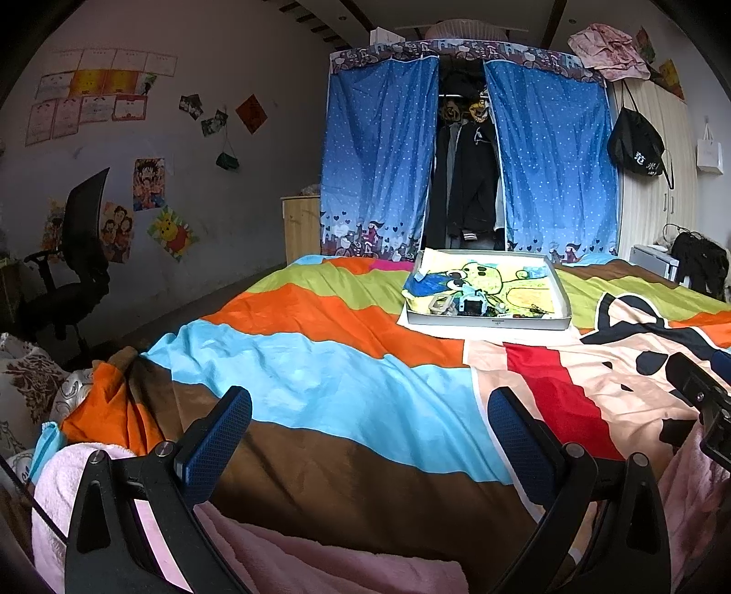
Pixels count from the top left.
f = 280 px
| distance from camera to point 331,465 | 237 millimetres. |
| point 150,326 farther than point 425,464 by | 1263 millimetres. |
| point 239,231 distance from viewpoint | 2239 millimetres. |
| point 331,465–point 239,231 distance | 2428 millimetres. |
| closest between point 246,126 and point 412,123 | Point 412,123. |
